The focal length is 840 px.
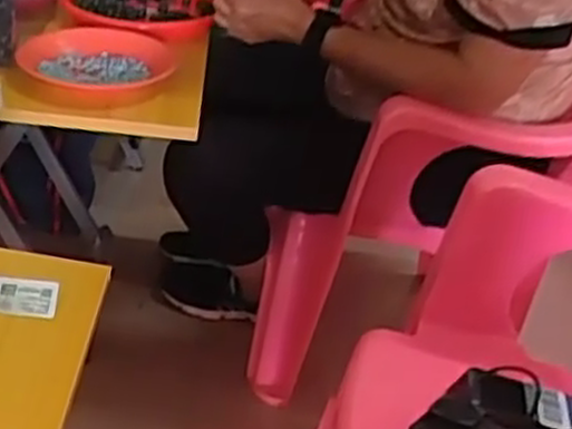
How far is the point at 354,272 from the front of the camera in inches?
67.96

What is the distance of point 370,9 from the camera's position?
4.216 ft

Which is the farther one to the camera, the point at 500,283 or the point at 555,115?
the point at 555,115

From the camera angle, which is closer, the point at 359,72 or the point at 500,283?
the point at 500,283

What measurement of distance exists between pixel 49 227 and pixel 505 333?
895 mm

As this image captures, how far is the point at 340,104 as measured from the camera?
1.228 m

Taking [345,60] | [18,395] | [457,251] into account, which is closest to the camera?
[18,395]

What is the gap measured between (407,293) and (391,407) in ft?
2.975

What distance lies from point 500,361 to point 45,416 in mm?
562

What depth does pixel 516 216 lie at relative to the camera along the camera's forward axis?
98.7 cm

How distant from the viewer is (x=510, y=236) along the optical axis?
3.262ft

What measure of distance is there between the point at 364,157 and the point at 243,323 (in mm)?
439

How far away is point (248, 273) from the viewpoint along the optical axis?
4.355 feet

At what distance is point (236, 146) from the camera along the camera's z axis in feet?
4.041

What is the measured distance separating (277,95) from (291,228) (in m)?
0.186

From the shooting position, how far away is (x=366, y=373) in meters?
0.937

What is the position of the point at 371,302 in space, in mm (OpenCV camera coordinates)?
(157, 179, 1784)

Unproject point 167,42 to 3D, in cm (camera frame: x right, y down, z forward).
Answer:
(-15.7, -22.5, 113.2)

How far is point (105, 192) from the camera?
189.5cm

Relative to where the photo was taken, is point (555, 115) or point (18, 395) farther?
point (555, 115)

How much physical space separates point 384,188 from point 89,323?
58.1 cm

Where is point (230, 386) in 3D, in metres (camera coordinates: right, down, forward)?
(-0.088, 0.273, 1.352)

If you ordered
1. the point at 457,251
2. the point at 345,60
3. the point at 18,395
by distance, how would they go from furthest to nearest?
1. the point at 345,60
2. the point at 457,251
3. the point at 18,395
